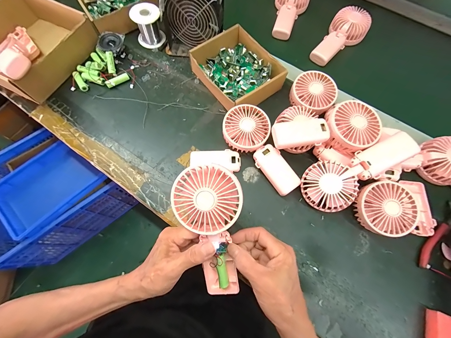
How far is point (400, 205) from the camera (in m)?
0.33
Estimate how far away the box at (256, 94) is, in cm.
44.6
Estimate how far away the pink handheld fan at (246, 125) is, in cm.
39.9
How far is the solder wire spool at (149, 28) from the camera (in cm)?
48.2
